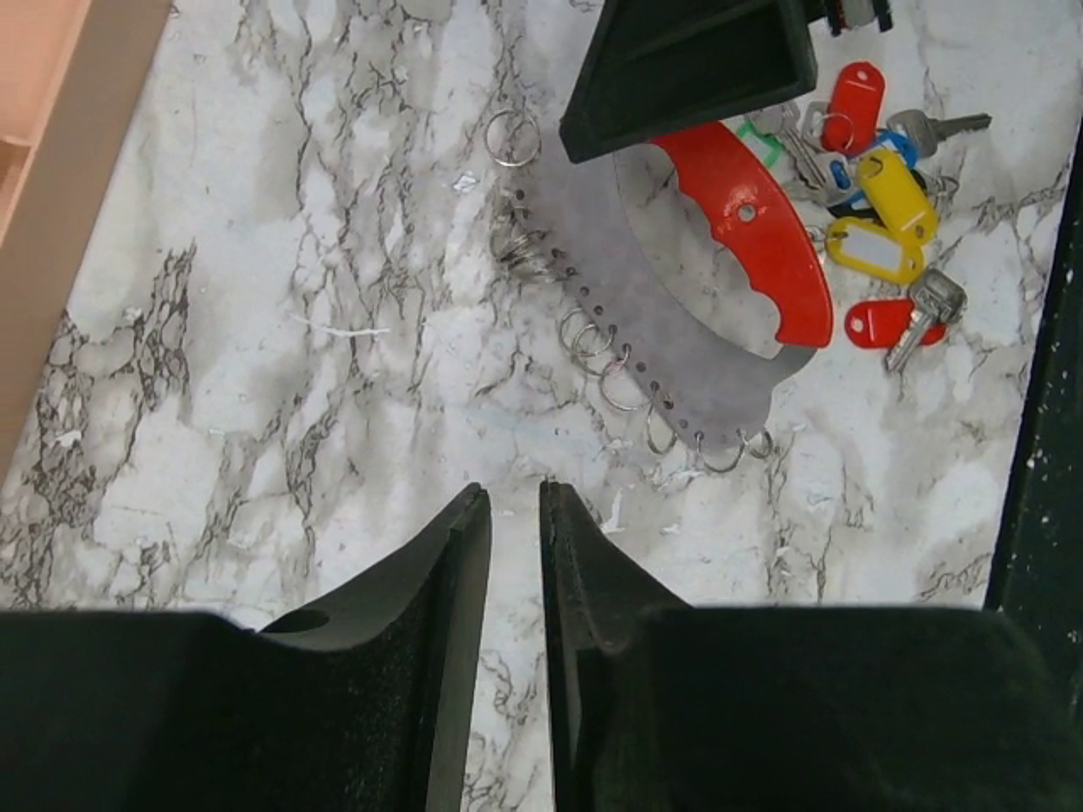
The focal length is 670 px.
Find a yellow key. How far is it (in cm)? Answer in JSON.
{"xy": [885, 178], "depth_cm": 29.4}
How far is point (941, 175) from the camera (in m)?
0.31
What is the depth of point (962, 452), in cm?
30.0
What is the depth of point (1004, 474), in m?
0.30
